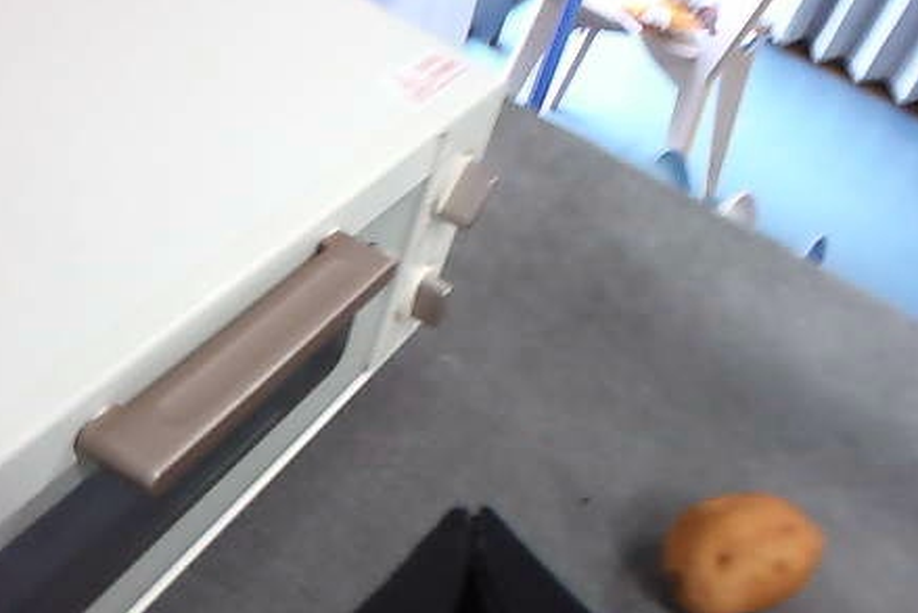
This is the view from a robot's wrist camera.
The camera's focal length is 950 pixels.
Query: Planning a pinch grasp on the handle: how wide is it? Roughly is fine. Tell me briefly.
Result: Roughly 3 cm.
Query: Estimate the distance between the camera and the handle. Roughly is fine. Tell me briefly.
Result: 30 cm or so.
